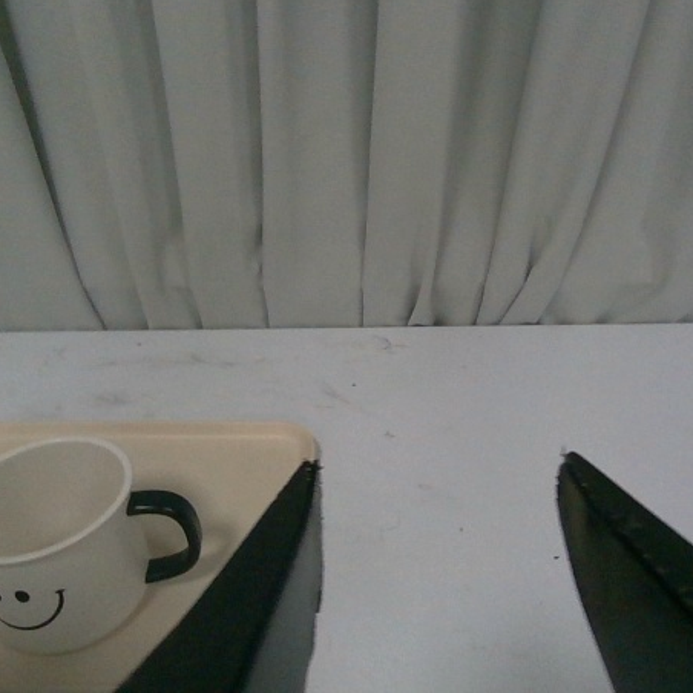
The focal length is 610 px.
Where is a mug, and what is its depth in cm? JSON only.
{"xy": [74, 586], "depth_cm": 29.5}
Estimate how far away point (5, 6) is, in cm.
46.1
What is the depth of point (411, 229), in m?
0.556
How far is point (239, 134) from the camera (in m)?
0.502
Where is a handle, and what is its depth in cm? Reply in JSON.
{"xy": [172, 505], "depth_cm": 32.5}
